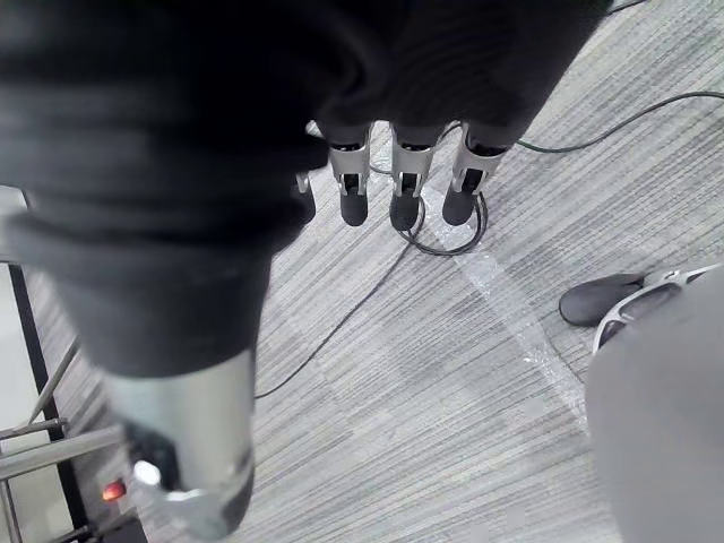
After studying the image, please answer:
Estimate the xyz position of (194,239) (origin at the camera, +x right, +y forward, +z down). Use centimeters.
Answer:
(-2.5, 5.3, -0.7)

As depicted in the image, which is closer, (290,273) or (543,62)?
(543,62)

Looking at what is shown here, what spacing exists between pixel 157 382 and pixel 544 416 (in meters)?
0.616

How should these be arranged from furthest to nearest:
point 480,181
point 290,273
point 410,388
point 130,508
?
point 130,508 > point 290,273 > point 410,388 > point 480,181

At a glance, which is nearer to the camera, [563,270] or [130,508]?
[563,270]

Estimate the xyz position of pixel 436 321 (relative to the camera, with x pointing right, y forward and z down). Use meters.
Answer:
(0.154, 0.634, 0.071)

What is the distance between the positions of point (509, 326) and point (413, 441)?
0.926ft

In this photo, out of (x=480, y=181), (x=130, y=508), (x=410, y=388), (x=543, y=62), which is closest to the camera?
(x=543, y=62)

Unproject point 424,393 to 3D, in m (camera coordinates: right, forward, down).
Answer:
(0.134, 0.639, 0.205)

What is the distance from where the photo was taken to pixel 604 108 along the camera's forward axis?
51.8cm

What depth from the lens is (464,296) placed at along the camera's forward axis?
2.002 feet

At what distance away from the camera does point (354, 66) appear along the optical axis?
0.061 m

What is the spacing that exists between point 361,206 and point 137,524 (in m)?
1.372

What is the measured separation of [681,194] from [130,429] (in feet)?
2.165

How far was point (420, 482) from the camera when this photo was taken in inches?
25.04

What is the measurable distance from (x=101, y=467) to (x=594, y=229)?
159.3 cm

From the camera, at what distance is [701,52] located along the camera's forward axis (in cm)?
46.2

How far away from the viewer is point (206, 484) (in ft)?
0.246

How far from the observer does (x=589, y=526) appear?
19.65 inches

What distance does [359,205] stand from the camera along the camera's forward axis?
17.6cm

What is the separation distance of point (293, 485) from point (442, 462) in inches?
14.88

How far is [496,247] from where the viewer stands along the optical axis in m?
0.588
